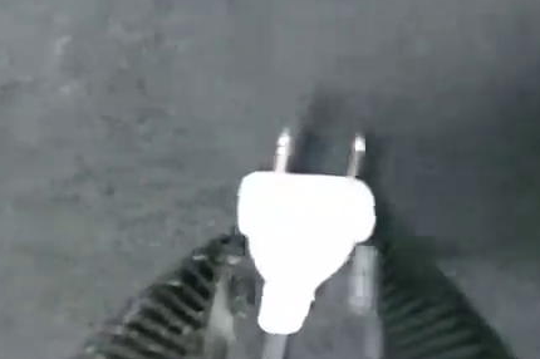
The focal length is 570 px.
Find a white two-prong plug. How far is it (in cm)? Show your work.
Position in the image: (303, 222)
Opposite edges: (241, 232), (372, 232)
Apparent span = 372 - 241 = 131 px
Actual span ~ 2.5 cm
Distance = focal length * actual span / apparent span = 570 * 2.5 / 131 = 10.9 cm
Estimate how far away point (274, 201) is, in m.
0.107
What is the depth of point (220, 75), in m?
0.098
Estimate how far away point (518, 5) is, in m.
0.088
